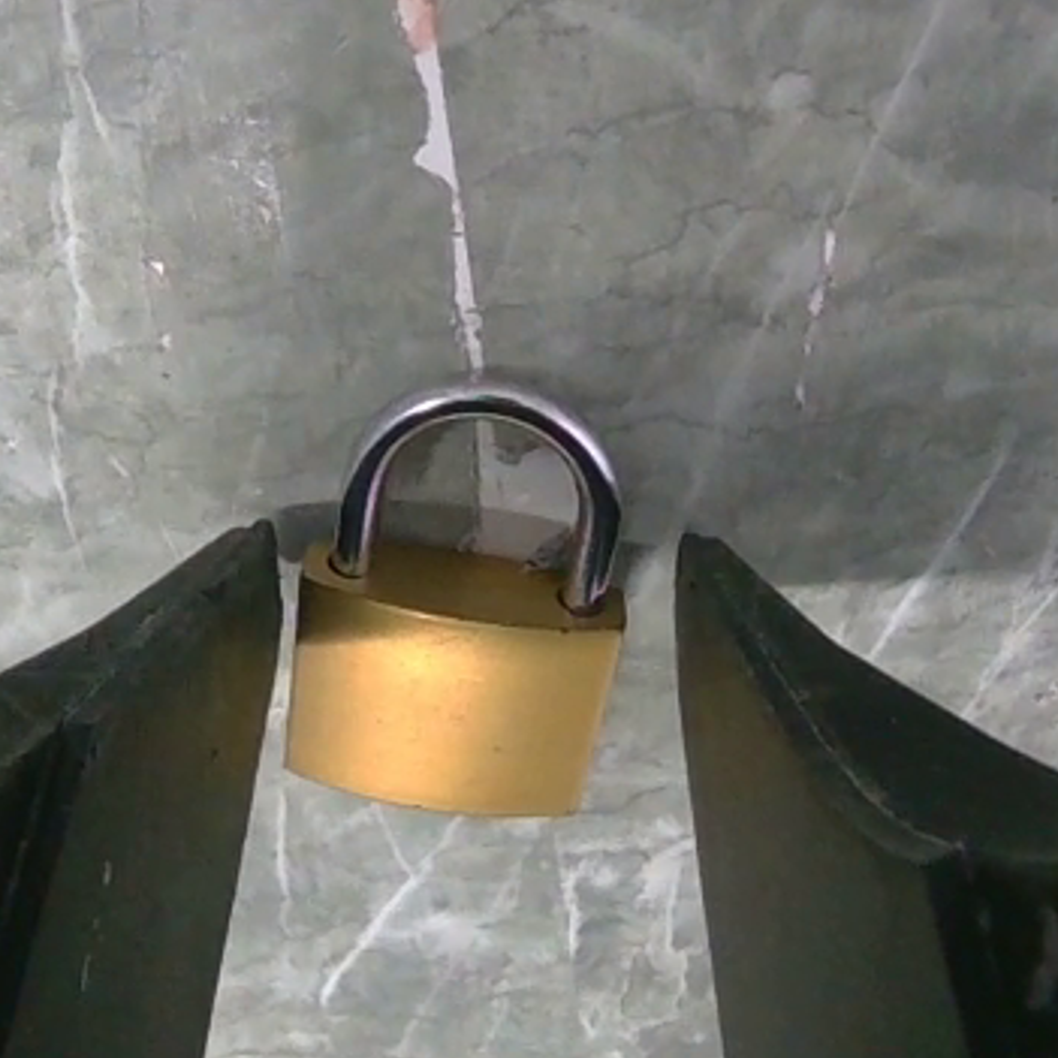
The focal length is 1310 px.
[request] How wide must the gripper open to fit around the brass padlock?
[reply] 0.037 m
